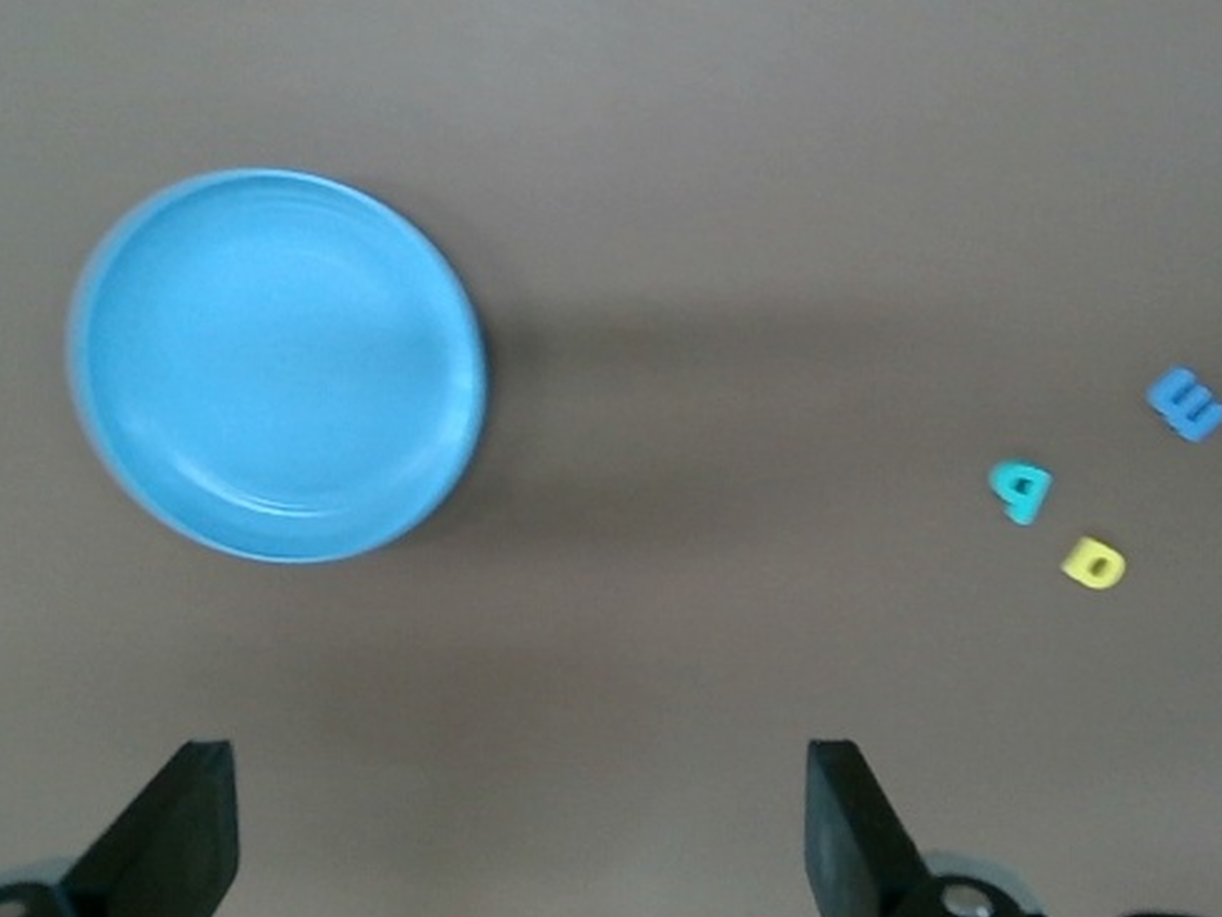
<question>how wide would u say the blue plate is
[centimeters] Roughly is fine. Tell me briefly.</question>
<answer>20 centimeters, roughly.</answer>
<question>What's the distance from my viewpoint to the blue plate, in centimeters? Roughly is fine. Tell me briefly.</question>
<answer>48 centimeters, roughly.</answer>
